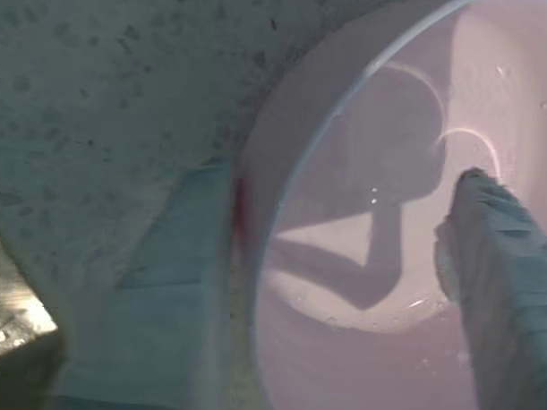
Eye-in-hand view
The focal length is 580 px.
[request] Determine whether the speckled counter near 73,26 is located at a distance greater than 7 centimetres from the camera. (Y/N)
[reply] Y
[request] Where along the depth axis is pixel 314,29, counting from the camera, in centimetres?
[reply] 14.1 centimetres
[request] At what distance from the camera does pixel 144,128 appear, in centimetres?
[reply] 13.6 centimetres
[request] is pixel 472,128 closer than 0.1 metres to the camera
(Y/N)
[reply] N
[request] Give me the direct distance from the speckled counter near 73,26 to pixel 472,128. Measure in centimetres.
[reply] 11.0 centimetres
